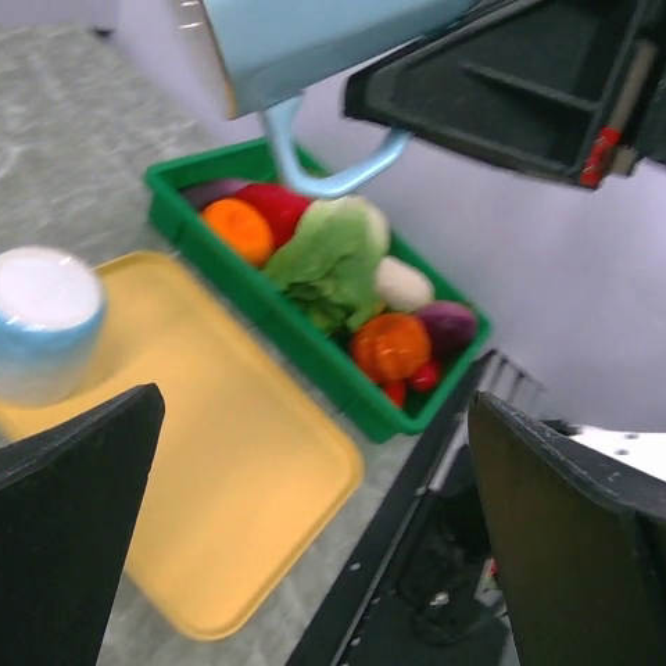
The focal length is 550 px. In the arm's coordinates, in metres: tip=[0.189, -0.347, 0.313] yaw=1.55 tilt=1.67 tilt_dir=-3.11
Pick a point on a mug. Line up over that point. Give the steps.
Mug: pixel (28, 332)
Spot straight below the gripper: (98, 662)
Offset right in the picture ≈ -0.110 m
Offset up in the picture ≈ 0.149 m
Picture right, in the arm's axes = (cos(yaw), sin(yaw)) = (cos(1.55), sin(1.55)) = (0.021, 1.000)
Picture up, in the arm's axes = (-sin(yaw), cos(yaw)) = (-1.000, 0.021)
Move = offset right * picture right + offset up * picture up = -0.110 * (0.021, 1.000) + 0.149 * (-1.000, 0.021) = (-0.151, -0.107) m
New position = tip + move = (0.189, -0.347) + (-0.151, -0.107) = (0.038, -0.454) m
Length of the move = sqrt((-0.151)^2 + (-0.107)^2) = 0.185 m
Lined up to begin with (within 0.02 m)? 0.185 >= 0.02, so no
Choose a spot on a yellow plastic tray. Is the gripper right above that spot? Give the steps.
Yellow plastic tray: pixel (254, 471)
Spot straight below the gripper: (98, 662)
Offset right in the picture ≈ 0.080 m
Offset up in the picture ≈ 0.154 m
Picture right, in the arm's axes = (cos(yaw), sin(yaw)) = (cos(1.55), sin(1.55)) = (0.021, 1.000)
Picture up, in the arm's axes = (-sin(yaw), cos(yaw)) = (-1.000, 0.021)
Move = offset right * picture right + offset up * picture up = 0.080 * (0.021, 1.000) + 0.154 * (-1.000, 0.021) = (-0.152, 0.083) m
New position = tip + move = (0.189, -0.347) + (-0.152, 0.083) = (0.037, -0.264) m
Length of the move = sqrt((-0.152)^2 + 0.083^2) = 0.173 m
Lined up (within 0.02 m)? 0.173 >= 0.02, so no
